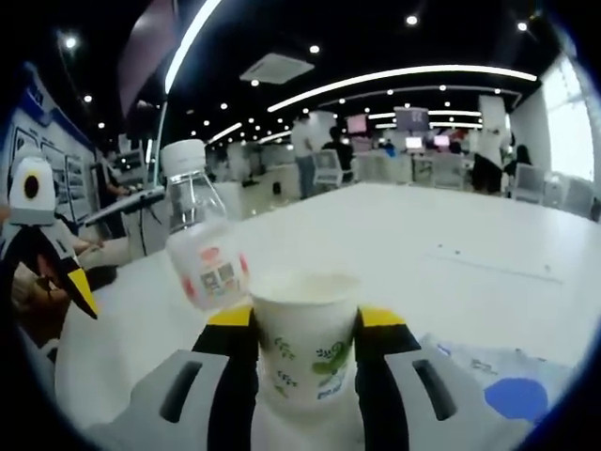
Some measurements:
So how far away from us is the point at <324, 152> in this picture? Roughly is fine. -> 276 cm, roughly.
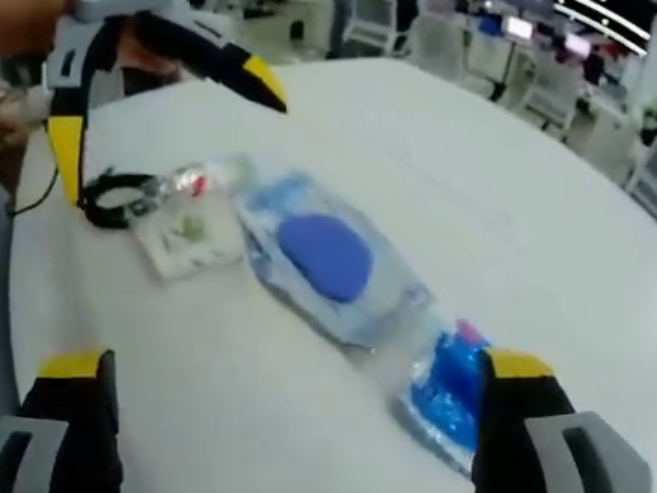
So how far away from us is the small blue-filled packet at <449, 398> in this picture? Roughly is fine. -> 22 cm, roughly.
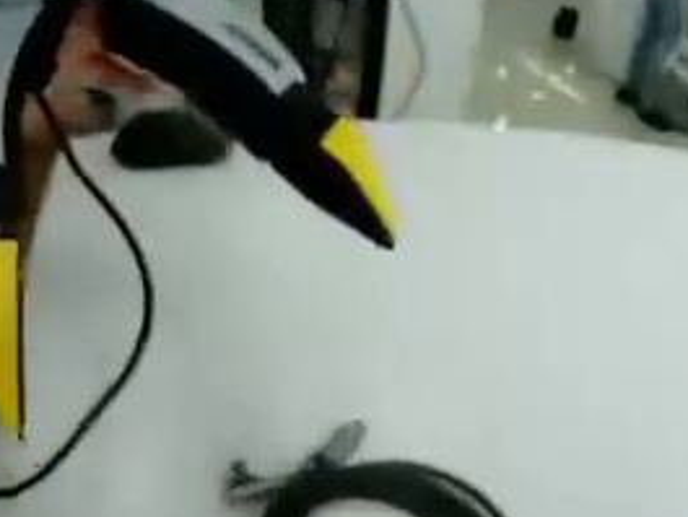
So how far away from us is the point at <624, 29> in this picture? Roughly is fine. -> 353 cm, roughly.
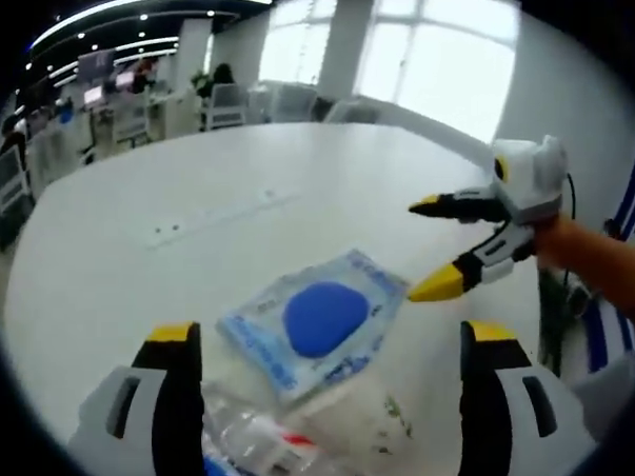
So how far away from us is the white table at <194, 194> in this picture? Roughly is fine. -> 40 cm, roughly.
